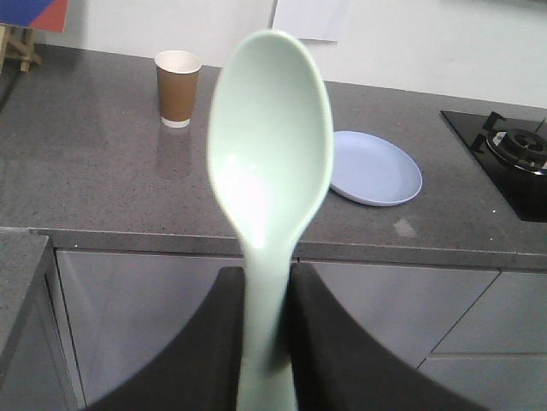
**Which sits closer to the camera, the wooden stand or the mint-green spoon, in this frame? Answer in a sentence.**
I'd say the mint-green spoon.

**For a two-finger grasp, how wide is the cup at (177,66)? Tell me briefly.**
Best guess: 69mm.

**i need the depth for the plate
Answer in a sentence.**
The depth is 844mm.

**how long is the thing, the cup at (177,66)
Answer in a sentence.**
I'd guess 148mm.

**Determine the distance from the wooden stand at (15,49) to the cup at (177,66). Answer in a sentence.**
It comes to 331mm.

